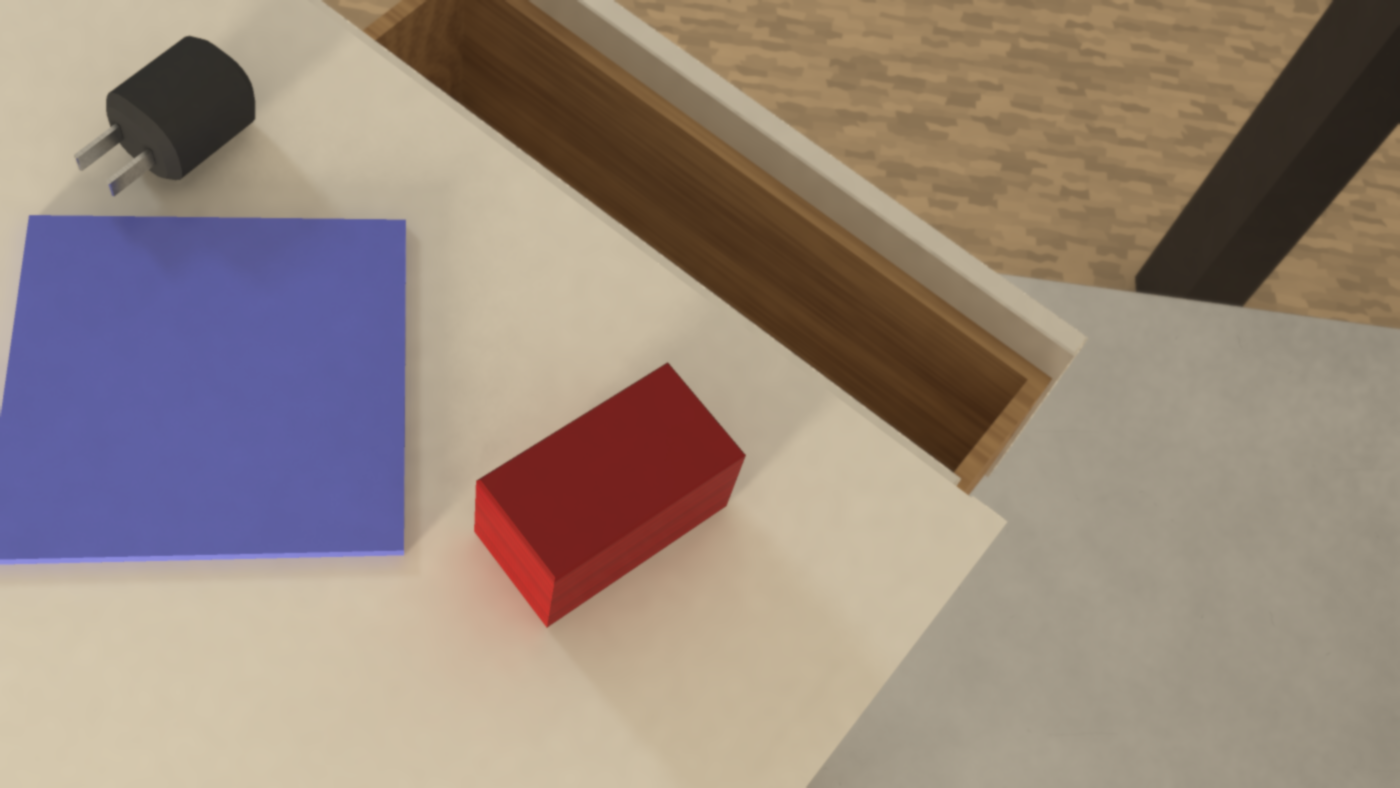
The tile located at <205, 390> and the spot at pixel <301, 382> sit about 2.5 cm from each other.
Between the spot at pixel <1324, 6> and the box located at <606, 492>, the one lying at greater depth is the spot at pixel <1324, 6>.
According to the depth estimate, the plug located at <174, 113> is 43.4 cm from the camera.
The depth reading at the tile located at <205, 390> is 42.1 cm.
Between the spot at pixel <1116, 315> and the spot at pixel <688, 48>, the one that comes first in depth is the spot at pixel <1116, 315>.
